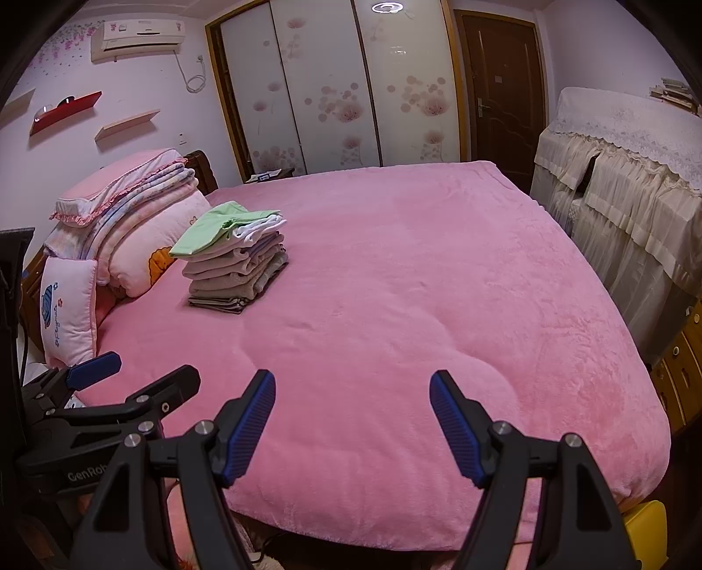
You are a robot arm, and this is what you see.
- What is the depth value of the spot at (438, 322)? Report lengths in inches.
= 19.5
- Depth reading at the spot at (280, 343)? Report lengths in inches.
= 20.8
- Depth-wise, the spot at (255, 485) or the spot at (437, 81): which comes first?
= spot at (255, 485)
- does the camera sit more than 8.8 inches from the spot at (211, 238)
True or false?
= True.
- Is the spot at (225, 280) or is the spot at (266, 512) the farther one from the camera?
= spot at (225, 280)
